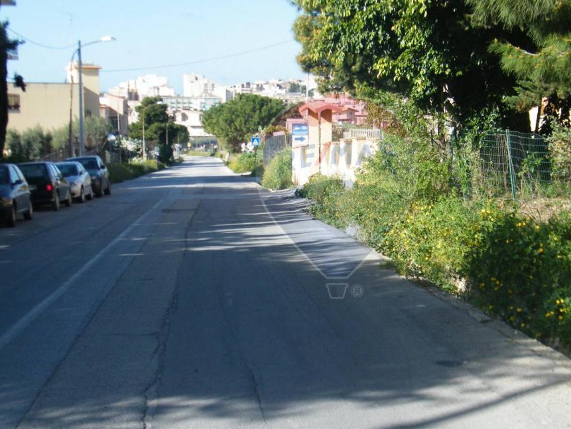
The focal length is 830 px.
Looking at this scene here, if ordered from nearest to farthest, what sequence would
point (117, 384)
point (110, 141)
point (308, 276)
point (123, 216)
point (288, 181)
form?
point (117, 384)
point (308, 276)
point (123, 216)
point (288, 181)
point (110, 141)

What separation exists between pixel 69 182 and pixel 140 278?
18.6 metres

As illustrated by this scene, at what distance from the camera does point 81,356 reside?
25.9ft

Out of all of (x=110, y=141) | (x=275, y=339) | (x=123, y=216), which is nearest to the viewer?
(x=275, y=339)

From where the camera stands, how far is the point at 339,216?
19.9 metres

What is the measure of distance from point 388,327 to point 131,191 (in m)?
33.4

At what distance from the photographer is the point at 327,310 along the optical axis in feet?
32.7

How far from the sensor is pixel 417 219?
1244 cm

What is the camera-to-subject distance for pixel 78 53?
47.2 metres

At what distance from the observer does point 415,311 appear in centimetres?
983

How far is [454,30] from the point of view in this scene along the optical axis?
1417cm

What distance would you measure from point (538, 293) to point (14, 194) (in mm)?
16368

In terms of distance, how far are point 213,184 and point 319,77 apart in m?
9.90

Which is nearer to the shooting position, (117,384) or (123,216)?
(117,384)

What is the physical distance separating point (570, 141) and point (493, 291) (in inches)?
159

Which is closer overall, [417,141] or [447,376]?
[447,376]

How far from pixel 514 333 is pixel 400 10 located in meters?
7.38

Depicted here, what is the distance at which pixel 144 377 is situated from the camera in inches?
283

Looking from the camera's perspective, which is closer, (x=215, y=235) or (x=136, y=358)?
(x=136, y=358)

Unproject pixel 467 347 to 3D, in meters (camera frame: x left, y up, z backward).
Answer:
(-1.81, -1.32, -8.12)

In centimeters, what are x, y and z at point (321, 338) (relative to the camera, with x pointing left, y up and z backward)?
(-37, -128, -854)

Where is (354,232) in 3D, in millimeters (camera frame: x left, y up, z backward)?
(-1493, -395, -17909)

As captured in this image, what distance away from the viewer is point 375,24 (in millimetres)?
15000
